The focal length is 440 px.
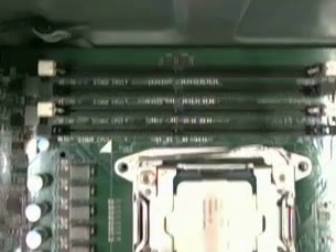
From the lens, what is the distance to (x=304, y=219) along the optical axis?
228 mm

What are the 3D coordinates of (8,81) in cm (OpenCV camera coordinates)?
(-8.5, -2.4, 23.5)

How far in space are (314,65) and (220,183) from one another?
3.07 inches

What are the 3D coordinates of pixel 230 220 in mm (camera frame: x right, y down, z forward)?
(32, 48, 222)

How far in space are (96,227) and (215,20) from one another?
0.405 feet

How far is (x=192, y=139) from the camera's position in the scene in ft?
0.751

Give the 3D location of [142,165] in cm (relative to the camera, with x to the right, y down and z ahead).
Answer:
(-1.3, 2.1, 23.0)

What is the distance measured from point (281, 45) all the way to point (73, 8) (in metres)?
0.111

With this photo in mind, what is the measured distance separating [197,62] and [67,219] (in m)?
0.107

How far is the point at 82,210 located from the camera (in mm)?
225

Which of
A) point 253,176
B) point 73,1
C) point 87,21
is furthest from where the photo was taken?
point 253,176

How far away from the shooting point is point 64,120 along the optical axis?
0.757 ft

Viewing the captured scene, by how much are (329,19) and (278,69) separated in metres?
0.050

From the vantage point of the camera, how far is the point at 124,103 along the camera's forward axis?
0.231 metres

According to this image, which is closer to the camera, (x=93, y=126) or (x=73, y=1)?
(x=73, y=1)

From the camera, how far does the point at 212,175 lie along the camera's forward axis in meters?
0.224

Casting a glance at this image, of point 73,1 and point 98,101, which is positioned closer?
point 73,1

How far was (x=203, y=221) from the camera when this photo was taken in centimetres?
22.2

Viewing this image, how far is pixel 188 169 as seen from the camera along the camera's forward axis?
0.225 metres

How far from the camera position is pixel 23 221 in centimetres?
23.4

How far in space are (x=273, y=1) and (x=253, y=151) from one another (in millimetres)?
91

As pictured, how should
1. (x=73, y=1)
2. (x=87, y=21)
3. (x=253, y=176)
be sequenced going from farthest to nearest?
(x=253, y=176), (x=87, y=21), (x=73, y=1)
